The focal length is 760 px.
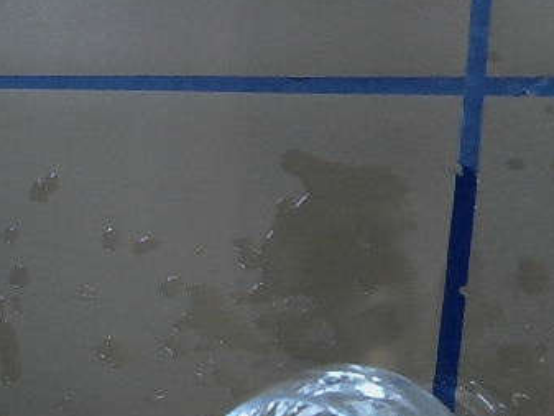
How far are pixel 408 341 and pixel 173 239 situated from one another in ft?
0.474

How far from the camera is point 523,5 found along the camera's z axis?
15.62 inches

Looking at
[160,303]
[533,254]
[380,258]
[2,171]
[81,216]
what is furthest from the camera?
[2,171]

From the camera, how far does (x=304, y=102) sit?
0.431 m

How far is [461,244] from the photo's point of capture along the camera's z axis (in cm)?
38.7

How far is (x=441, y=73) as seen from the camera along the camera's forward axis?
406 millimetres

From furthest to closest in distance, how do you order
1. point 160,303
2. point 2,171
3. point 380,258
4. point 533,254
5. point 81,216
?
point 2,171 > point 81,216 > point 160,303 > point 380,258 > point 533,254

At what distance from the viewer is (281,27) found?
44.6 centimetres

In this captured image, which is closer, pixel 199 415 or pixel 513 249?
pixel 513 249

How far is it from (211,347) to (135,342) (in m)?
0.049

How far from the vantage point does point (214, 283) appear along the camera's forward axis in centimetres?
43.2

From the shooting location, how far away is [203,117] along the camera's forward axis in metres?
0.454

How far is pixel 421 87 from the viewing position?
0.409 meters

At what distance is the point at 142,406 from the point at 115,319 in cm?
5.2

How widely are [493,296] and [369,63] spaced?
138 millimetres

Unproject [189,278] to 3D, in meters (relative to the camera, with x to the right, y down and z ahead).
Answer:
(-0.050, 0.041, 0.438)

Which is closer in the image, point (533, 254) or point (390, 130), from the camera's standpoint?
point (533, 254)

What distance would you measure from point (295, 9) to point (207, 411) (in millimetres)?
234

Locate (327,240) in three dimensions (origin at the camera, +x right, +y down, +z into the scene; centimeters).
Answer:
(2.6, 1.7, 41.2)

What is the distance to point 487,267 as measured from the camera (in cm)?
38.1

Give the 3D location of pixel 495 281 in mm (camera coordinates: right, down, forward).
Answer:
(102, 34, 379)

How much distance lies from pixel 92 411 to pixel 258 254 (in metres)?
0.137

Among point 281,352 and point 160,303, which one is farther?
point 160,303
